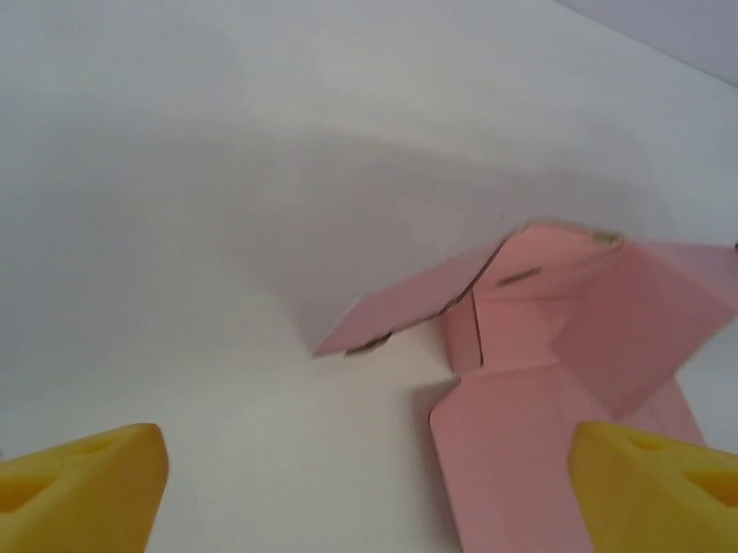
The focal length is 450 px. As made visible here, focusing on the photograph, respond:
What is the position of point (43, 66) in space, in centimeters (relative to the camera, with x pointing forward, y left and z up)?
(17.3, 12.4, 8.1)

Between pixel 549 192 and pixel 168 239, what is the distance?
0.783 feet

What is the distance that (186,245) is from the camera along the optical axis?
0.584 ft

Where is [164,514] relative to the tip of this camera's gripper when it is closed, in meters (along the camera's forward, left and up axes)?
(0.056, 0.069, -0.044)

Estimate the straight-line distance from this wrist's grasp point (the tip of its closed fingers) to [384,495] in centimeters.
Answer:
10.9

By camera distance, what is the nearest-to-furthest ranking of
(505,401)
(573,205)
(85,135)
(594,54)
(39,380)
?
(39,380) → (85,135) → (505,401) → (573,205) → (594,54)

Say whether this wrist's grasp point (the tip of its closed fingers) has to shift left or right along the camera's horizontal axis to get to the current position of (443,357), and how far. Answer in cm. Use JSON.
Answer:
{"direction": "right", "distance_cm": 3.6}

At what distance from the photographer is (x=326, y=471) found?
17.8cm

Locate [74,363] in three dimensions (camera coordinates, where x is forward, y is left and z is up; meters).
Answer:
(0.149, 0.097, -0.029)

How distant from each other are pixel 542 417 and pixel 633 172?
236mm

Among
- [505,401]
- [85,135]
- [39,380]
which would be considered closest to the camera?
[39,380]

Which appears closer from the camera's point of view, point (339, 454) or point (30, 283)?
point (30, 283)

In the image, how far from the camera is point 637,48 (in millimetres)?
440

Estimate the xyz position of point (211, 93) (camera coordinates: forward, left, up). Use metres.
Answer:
(0.204, 0.069, 0.083)

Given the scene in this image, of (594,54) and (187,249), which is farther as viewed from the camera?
(594,54)

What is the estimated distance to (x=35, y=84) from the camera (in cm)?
17.0

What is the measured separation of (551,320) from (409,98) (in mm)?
153

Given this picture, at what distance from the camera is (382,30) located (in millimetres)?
271

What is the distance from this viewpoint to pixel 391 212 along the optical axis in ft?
0.760

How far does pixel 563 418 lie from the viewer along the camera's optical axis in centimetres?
24.6

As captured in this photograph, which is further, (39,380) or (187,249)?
(187,249)

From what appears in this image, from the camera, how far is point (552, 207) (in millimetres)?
298

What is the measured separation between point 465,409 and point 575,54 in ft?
1.059

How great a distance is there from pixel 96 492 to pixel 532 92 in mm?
347

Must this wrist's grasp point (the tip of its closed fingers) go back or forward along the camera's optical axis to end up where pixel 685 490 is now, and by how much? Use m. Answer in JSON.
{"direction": "back", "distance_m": 0.029}

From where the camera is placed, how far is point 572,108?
1.137 feet

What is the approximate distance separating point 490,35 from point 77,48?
265 mm
